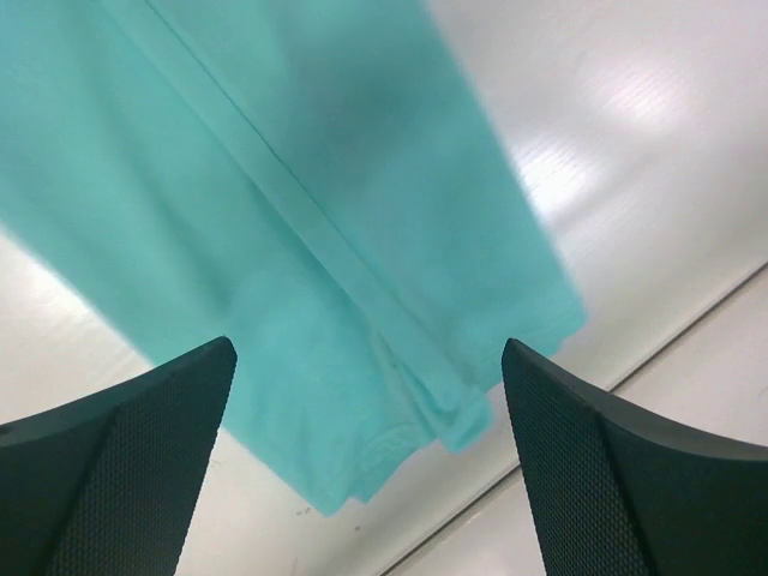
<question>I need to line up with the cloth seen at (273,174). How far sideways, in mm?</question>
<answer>left 49</answer>
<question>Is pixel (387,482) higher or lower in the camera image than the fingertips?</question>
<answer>lower</answer>
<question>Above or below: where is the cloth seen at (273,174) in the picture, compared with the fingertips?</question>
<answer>above</answer>
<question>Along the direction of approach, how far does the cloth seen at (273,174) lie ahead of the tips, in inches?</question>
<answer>4.2</answer>
